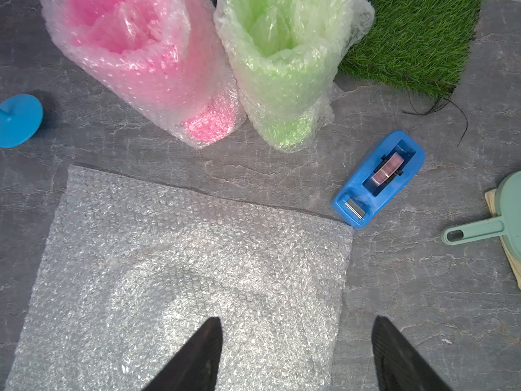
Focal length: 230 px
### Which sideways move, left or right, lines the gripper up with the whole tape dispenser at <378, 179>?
right

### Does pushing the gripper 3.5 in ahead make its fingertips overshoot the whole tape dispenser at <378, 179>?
no

